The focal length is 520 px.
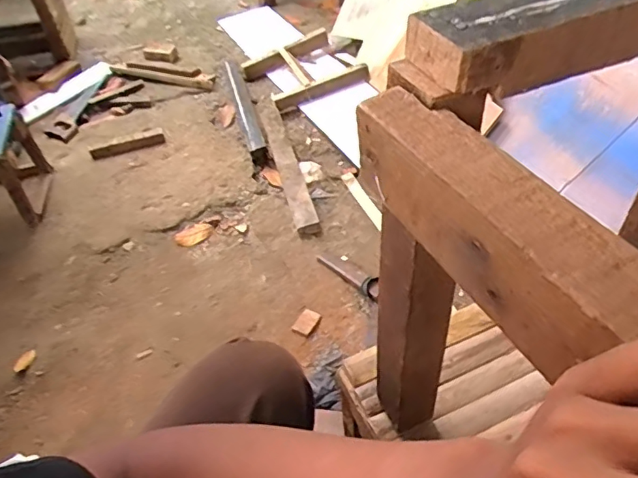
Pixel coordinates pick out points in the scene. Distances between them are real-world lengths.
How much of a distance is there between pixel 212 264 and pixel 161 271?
128mm

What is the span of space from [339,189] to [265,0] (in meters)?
1.534

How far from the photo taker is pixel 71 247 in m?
1.340

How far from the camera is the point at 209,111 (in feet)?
5.955

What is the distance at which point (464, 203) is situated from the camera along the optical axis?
0.229m

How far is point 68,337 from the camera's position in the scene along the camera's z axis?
3.705 feet

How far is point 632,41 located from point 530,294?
0.186m

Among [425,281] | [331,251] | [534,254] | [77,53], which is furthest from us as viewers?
[77,53]

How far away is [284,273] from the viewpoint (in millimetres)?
1232

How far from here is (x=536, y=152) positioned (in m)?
1.320

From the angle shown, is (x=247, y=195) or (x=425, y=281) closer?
(x=425, y=281)

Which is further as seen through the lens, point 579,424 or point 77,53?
point 77,53

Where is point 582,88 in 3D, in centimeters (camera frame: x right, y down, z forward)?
(64.3, -36.9, 126.4)

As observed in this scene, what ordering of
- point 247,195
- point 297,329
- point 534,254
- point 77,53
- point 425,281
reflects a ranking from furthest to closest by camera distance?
point 77,53
point 247,195
point 297,329
point 425,281
point 534,254

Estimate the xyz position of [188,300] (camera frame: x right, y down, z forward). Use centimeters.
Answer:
(-30.4, 14.3, 120.2)

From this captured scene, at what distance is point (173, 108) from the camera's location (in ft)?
5.988

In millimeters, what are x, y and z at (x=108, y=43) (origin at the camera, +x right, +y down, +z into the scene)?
(-857, -798, 2108)

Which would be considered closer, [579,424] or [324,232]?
[579,424]

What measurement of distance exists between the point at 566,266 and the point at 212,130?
1613 mm

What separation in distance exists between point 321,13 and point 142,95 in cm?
105.7

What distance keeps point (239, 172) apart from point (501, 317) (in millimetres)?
1356

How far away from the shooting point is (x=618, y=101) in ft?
3.985

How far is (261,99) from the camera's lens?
183.0 centimetres
